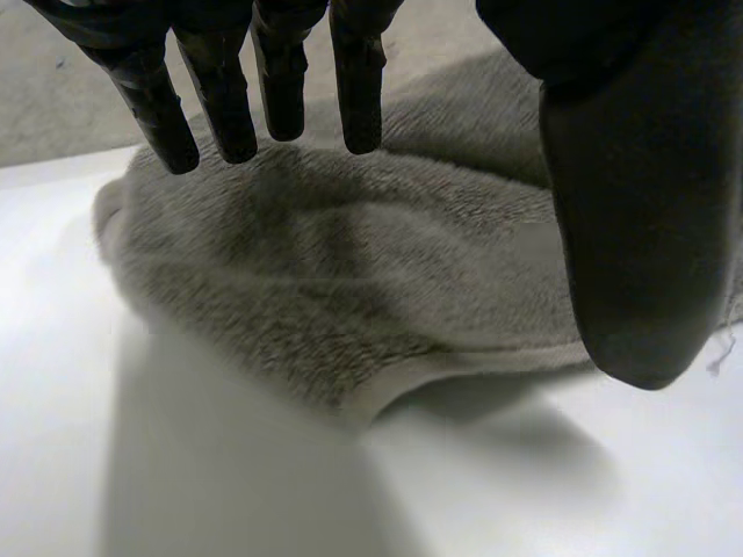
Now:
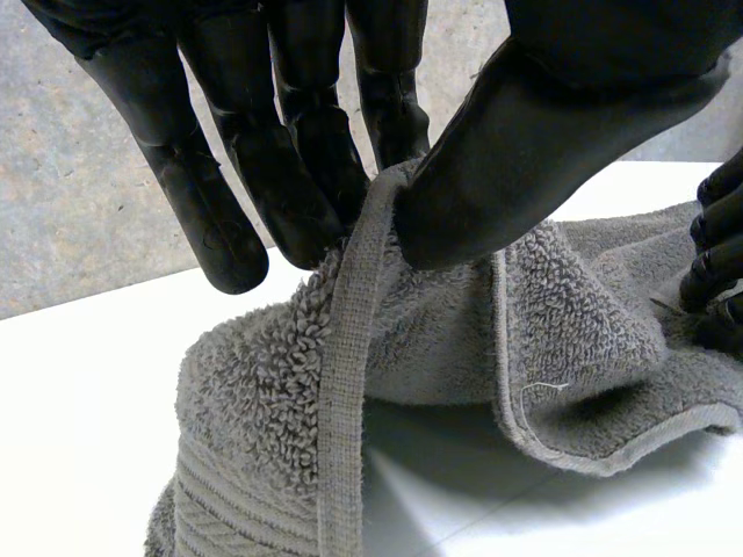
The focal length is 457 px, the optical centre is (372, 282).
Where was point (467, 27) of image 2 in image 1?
out of view
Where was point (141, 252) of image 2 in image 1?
[87, 119]
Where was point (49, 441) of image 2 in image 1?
out of view
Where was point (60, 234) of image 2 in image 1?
out of view
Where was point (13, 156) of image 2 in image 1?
out of view
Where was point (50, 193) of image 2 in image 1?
out of view
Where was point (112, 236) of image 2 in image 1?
[52, 97]
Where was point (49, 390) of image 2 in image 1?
out of view
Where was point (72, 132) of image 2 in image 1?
out of view
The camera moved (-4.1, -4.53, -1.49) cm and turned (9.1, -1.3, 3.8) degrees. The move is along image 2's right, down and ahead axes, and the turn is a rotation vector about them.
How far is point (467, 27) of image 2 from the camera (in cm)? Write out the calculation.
Same point in image 1: out of view, so can't triangulate
Depth ≈ 71.1 cm
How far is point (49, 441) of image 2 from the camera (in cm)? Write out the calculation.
Same point in image 1: out of view, so can't triangulate
Depth ≈ 31.7 cm
